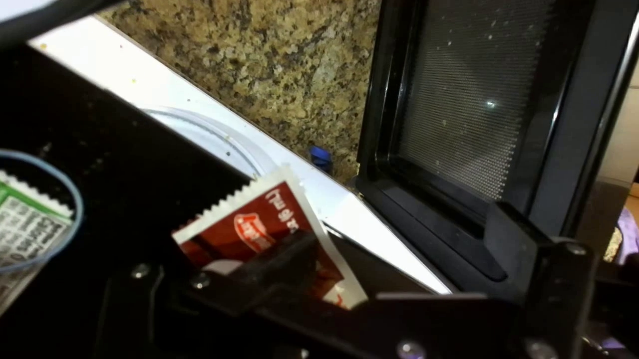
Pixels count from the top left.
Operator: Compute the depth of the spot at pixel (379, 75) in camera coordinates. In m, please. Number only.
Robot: 0.379
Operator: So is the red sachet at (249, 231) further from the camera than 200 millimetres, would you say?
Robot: no
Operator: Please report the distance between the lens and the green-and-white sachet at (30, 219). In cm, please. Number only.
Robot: 11.0
